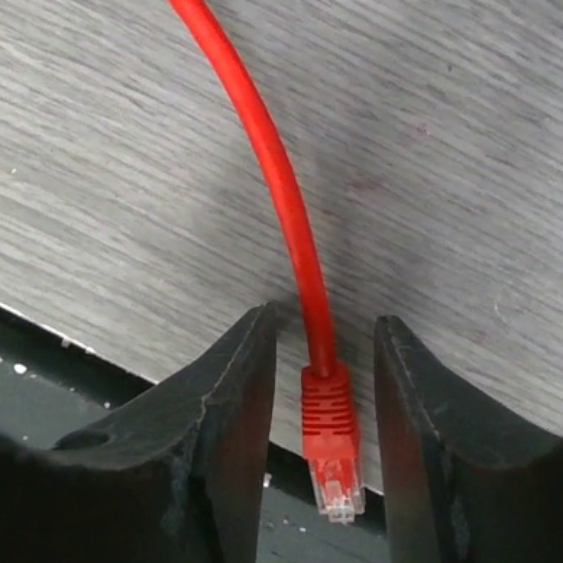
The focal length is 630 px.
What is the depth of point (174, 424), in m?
0.08
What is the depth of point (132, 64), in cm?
14.1
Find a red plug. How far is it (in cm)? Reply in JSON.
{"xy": [329, 411], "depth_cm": 14.6}
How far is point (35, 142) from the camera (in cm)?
14.6
